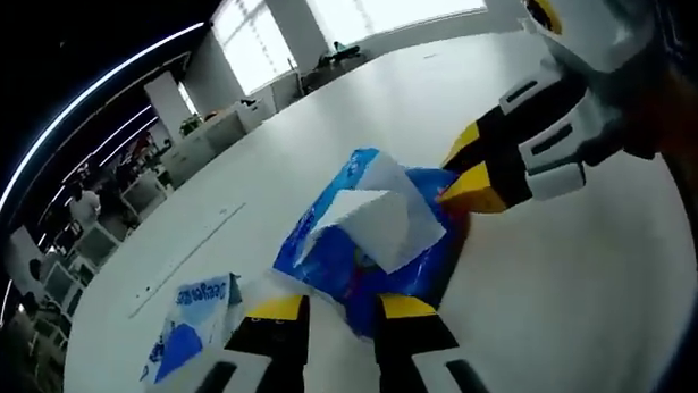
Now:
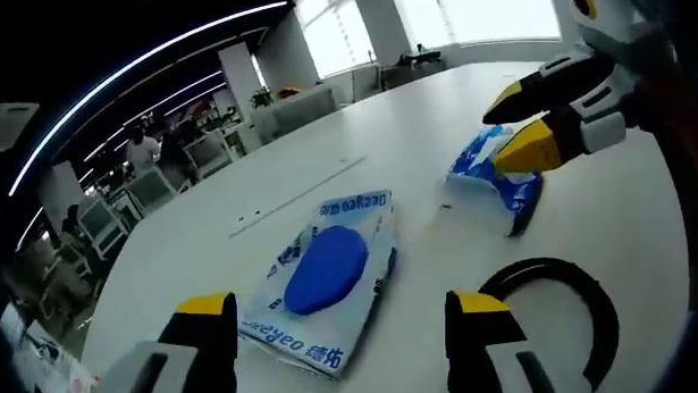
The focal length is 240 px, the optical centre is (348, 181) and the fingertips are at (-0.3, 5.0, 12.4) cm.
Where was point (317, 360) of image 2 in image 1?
out of view
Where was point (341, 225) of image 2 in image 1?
[187, 323]
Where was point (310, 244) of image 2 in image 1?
[168, 344]
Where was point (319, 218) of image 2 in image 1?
[176, 309]
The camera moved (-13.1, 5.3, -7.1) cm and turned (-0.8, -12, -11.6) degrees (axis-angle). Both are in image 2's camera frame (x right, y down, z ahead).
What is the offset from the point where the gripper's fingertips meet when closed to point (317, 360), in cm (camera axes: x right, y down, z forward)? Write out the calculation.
In image 1: out of view, so can't triangulate
Depth by eye ~ 13.7 cm
Right of the camera ~ -2.2 cm
Down from the camera ~ 12.9 cm
Offset = (right, down, depth) - fingertips = (-2.2, 12.9, 13.7) - (-0.3, 5.0, 12.4) = (-1.9, 7.9, 1.3) cm
Between the fingers? no
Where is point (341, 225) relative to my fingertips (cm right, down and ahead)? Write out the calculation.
In image 1: (187, 323)
Lens distortion: too large to triangulate
Depth by eye ~ 26.4 cm
Right of the camera = (x - centre x) * depth / focal length = (341 - 348) * 26.4 / 240 = -0.8 cm
Down from the camera = (y - centre y) * depth / focal length = (225 - 181) * 26.4 / 240 = 4.8 cm
Offset = (right, down, depth) - fingertips = (-0.8, 4.8, 26.4) - (-0.3, 5.0, 12.4) = (-0.5, -0.2, 14.0) cm
Between the fingers? no
